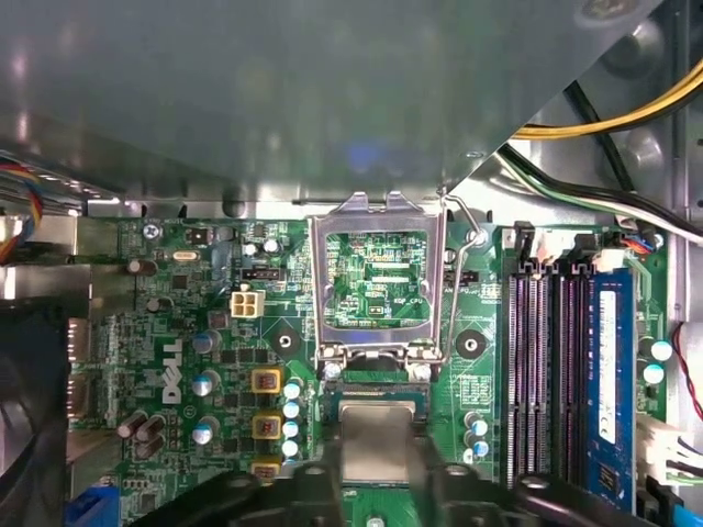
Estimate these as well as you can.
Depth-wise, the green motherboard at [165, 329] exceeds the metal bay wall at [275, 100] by 9.9 cm.
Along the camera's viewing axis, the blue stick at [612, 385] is 15.1 cm out.
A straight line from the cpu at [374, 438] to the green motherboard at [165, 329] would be 9.5 cm long.
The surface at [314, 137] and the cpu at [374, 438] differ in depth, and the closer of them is the surface at [314, 137].
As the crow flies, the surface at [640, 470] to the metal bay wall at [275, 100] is 18.2 cm.
